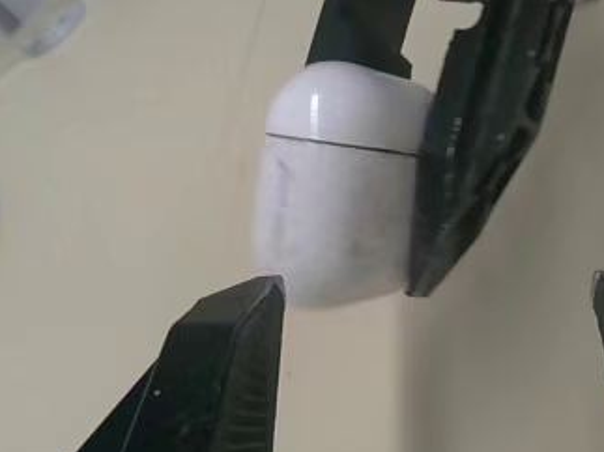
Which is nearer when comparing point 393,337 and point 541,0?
point 541,0

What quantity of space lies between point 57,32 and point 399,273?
1.898 feet

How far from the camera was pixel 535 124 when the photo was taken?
14.1cm

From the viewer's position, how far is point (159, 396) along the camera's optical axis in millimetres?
70

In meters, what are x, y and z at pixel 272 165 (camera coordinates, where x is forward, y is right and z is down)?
(0.135, -0.005, -0.011)

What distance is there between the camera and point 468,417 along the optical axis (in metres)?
0.197

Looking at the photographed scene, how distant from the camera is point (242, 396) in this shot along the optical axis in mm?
75

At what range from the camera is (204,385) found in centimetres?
7.1

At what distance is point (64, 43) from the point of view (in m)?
0.640

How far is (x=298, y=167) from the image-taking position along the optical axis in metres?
0.132

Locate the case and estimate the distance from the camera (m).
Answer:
(339, 182), 0.130 m

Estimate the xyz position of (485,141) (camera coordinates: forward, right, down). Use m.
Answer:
(0.134, 0.034, -0.016)

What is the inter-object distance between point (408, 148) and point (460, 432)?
9.5 cm

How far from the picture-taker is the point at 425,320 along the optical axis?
22.4cm

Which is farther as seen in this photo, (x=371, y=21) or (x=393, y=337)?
(x=393, y=337)
